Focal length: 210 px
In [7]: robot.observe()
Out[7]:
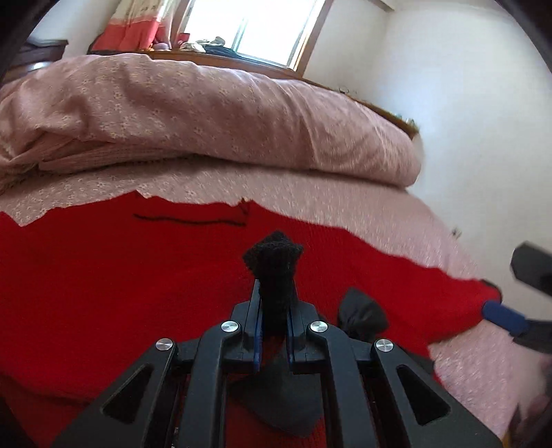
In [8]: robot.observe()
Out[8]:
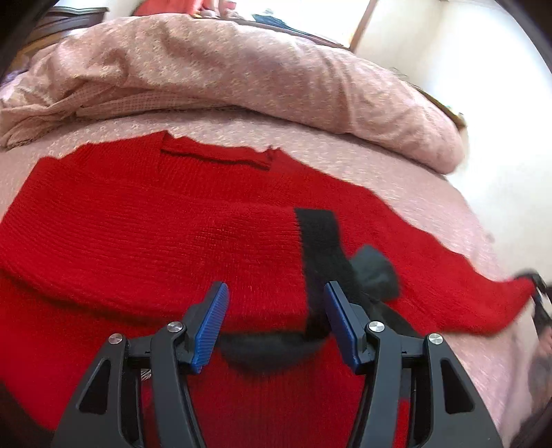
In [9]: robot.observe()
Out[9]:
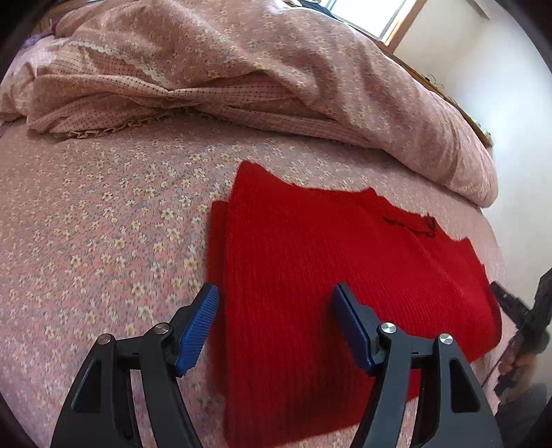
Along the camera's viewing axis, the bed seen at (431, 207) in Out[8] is 0.3 m out.
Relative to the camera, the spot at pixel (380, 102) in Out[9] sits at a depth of 0.2 m.
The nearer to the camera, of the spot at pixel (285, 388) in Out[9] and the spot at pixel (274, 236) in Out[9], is the spot at pixel (285, 388) in Out[9].
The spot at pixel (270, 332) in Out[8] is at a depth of 0.1 m.
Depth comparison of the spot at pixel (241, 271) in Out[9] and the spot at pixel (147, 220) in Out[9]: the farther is the spot at pixel (147, 220) in Out[9].
